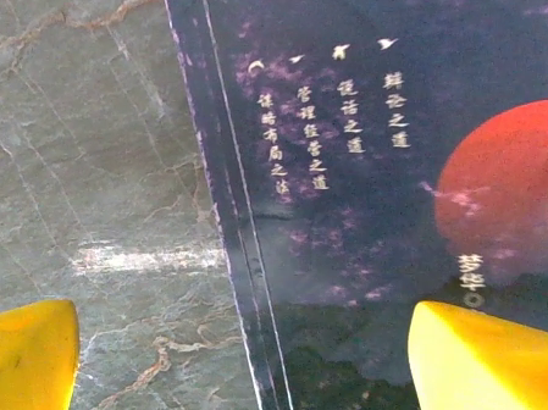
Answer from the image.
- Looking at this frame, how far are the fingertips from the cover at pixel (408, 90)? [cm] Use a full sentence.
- The cover at pixel (408, 90) is located 5.4 centimeters from the end effector's fingertips.
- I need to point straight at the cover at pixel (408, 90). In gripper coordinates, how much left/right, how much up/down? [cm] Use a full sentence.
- Aligning the claw with the cover at pixel (408, 90) in the gripper's own frame takes 2.9 centimeters to the right and 4.4 centimeters up.
